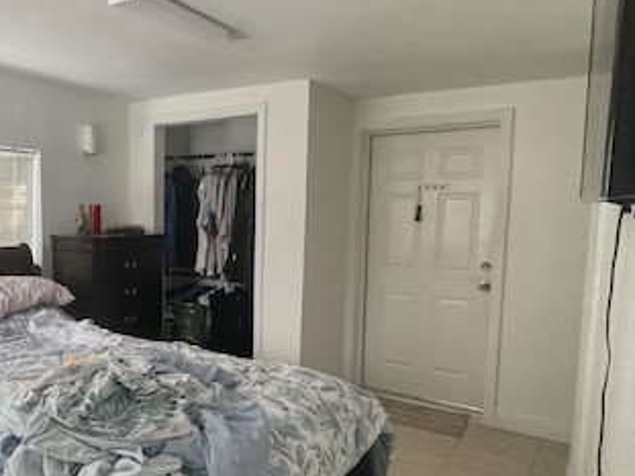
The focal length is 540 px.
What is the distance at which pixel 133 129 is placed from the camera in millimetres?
4087

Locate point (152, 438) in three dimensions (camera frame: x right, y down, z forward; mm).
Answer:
(-423, 508, 1290)

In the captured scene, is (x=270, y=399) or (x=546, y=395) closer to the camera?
(x=270, y=399)

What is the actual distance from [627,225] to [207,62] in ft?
7.42

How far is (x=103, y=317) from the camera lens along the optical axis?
10.9ft

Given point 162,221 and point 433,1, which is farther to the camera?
point 162,221

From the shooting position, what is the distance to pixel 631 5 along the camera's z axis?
85 cm

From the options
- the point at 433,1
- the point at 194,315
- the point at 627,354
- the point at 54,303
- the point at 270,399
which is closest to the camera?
the point at 627,354

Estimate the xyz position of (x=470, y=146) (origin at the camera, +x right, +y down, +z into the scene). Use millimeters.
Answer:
(959, -602, 3982)

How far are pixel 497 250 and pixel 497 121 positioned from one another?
83 centimetres

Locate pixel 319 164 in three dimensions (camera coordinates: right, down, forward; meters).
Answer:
(-0.03, -0.48, 3.72)

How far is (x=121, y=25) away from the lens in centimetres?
240

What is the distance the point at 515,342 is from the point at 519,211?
0.84 m

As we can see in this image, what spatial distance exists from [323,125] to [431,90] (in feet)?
2.59

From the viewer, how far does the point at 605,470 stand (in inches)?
60.9

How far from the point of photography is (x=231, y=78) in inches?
137

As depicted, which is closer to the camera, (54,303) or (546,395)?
(54,303)

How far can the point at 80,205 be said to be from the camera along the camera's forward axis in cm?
364

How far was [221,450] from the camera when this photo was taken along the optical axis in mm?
1304

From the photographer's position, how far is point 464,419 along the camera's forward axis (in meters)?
3.89

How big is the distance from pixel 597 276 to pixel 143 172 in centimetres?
299

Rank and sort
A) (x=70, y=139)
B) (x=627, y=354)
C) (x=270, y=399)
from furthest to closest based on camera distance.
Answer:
(x=70, y=139), (x=270, y=399), (x=627, y=354)

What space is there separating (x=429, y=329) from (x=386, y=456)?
195 cm
